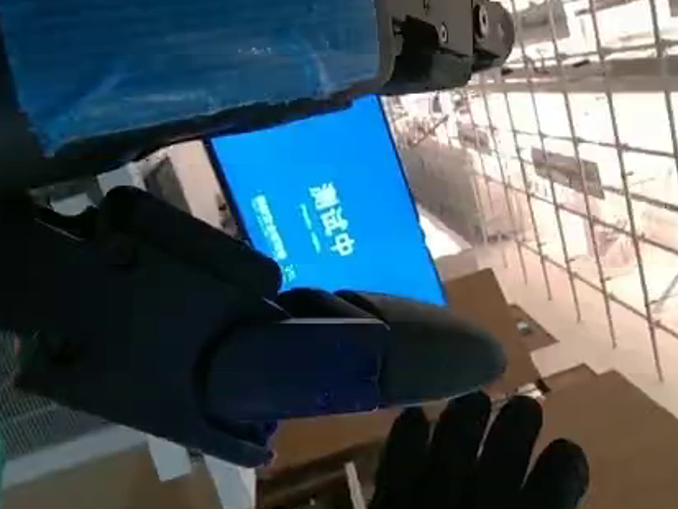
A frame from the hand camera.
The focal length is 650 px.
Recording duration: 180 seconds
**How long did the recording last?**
The recording lasted 180 seconds.

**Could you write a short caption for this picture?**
A black robotic hand reaches across a tilted view of a workspace with a lit display and wire mesh.

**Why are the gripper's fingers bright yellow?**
They aren't yellow; they're black.

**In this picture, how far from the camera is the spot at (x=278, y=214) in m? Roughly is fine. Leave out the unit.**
1.3

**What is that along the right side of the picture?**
It is a wire mesh or grid of thin metal bars.

